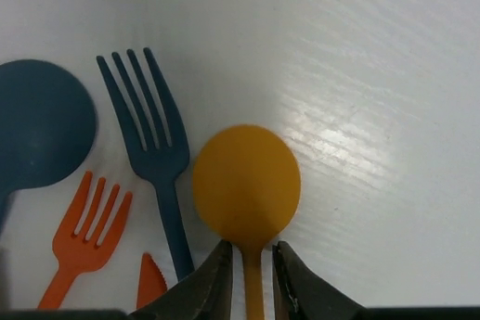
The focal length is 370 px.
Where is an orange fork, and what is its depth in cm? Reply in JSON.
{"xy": [80, 254], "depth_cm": 14.4}
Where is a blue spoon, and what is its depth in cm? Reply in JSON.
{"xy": [28, 117], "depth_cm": 12.3}
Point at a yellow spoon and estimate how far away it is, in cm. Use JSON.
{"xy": [247, 172], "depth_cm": 13.4}
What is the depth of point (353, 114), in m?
0.138
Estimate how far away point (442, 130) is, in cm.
14.2
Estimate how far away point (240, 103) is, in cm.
13.3
